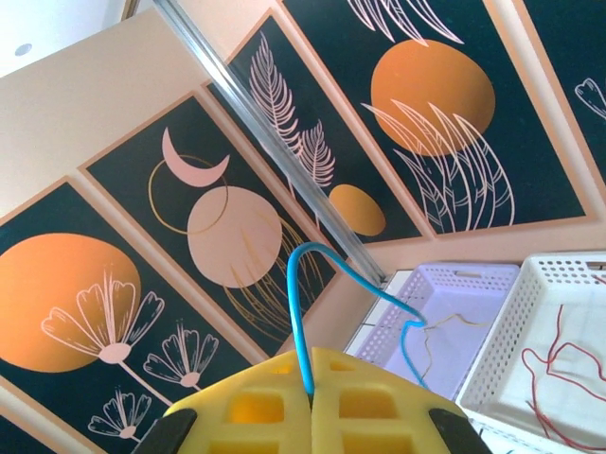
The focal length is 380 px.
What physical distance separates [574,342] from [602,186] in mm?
258

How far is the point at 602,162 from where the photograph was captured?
57.5 centimetres

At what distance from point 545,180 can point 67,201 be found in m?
0.890

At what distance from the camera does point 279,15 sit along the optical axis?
2.408ft

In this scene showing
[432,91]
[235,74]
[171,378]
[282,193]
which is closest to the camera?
[432,91]

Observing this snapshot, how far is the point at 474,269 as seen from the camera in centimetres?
77.8

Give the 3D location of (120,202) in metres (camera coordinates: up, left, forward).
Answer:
(0.059, 0.382, 0.782)

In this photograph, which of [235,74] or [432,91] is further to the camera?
[235,74]

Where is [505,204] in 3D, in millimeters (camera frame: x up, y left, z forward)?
(51, -397, 729)

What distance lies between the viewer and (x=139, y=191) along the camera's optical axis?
0.806 meters

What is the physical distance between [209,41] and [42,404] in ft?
2.758

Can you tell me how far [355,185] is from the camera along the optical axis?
3.118 feet

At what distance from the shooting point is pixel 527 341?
2.151ft

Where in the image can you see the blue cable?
(295,311)

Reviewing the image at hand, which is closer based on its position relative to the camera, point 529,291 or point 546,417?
point 546,417

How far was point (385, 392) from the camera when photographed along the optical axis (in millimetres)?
70

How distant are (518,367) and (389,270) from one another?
1.682 feet

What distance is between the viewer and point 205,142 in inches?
35.61
